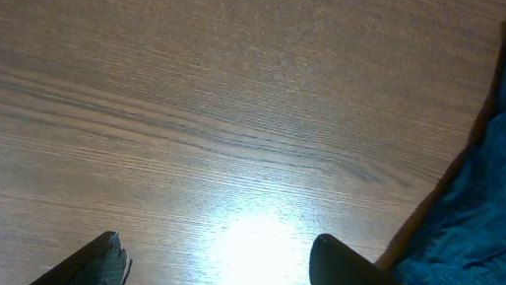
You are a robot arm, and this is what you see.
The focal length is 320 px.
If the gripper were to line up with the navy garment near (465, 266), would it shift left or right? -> right
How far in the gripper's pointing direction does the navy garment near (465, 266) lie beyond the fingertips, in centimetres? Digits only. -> 18.8
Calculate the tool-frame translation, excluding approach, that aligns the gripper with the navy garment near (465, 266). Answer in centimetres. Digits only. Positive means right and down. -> 27.5, 21.0
